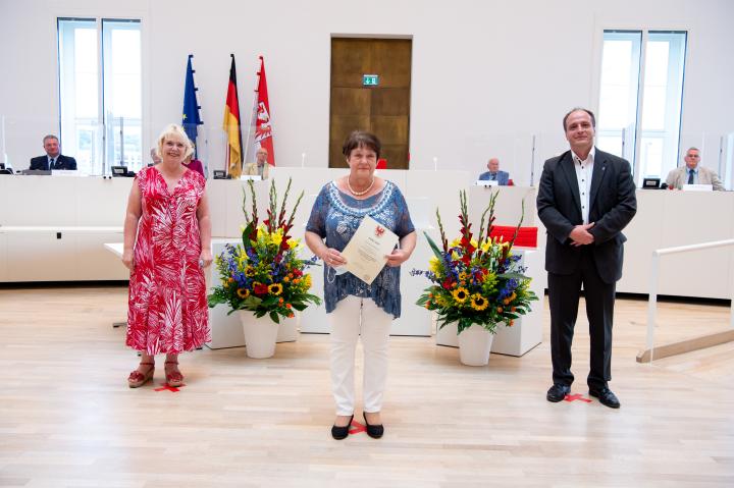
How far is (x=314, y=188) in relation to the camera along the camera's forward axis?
19.2ft

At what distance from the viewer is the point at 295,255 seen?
4020 mm

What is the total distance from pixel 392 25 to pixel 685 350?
655 centimetres

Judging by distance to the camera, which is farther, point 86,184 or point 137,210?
point 86,184

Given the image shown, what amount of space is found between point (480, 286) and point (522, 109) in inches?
244

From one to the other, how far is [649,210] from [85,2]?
28.3 feet

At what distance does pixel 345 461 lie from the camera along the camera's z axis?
8.25 feet

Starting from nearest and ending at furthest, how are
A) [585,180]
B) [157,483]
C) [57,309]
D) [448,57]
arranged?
1. [157,483]
2. [585,180]
3. [57,309]
4. [448,57]

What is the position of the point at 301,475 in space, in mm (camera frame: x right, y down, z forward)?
(-264, 930, 2375)

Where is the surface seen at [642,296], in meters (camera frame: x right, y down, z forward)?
(3.28, 0.63, 7.02)

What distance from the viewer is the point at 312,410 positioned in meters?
3.12

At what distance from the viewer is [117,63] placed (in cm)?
956

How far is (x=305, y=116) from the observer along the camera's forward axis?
9.30 m

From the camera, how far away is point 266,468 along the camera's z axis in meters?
2.44

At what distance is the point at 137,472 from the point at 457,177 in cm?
442

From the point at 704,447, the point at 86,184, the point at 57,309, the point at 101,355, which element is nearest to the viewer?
the point at 704,447

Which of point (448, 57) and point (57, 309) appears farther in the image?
point (448, 57)

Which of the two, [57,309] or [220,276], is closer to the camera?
[220,276]

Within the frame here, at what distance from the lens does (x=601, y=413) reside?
3172mm

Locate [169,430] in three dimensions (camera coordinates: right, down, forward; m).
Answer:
(-0.94, 0.88, 2.80)

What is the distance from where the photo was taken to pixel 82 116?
9555mm

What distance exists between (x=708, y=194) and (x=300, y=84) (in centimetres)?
585

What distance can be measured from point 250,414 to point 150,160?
730 cm
